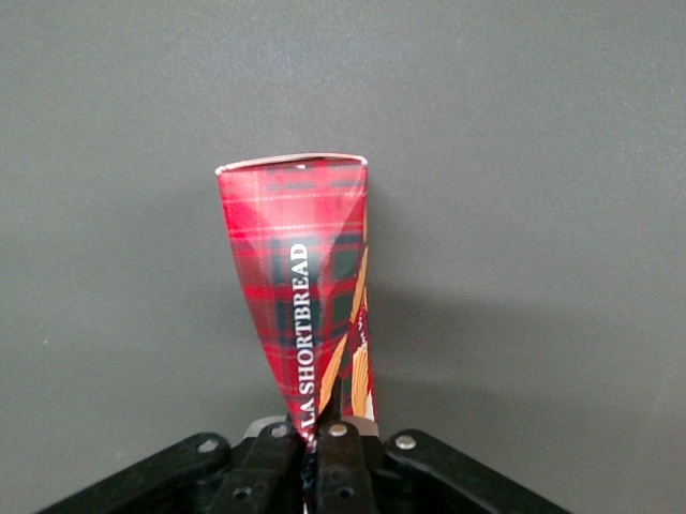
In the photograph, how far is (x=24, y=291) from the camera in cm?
22.8

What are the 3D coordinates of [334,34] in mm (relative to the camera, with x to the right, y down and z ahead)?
(-5, -112, 203)

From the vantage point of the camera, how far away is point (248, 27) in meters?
0.203

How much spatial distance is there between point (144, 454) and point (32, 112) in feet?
0.650

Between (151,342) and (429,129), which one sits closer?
(429,129)

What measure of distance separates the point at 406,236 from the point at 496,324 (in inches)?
2.79

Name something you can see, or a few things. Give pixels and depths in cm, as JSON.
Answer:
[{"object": "carton", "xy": [306, 289], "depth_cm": 11.3}]

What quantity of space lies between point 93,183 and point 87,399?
0.409ft

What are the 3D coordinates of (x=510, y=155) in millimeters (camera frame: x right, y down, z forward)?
(84, -55, 212)

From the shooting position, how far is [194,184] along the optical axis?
0.711ft

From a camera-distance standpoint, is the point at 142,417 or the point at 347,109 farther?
the point at 142,417

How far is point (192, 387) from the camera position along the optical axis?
9.35 inches

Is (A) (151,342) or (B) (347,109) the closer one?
(B) (347,109)

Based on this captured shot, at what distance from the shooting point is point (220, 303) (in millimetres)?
228

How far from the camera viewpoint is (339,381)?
130mm

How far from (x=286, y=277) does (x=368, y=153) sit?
12.0cm

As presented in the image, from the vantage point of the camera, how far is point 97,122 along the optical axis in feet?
0.695

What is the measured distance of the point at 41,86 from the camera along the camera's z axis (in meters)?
0.209
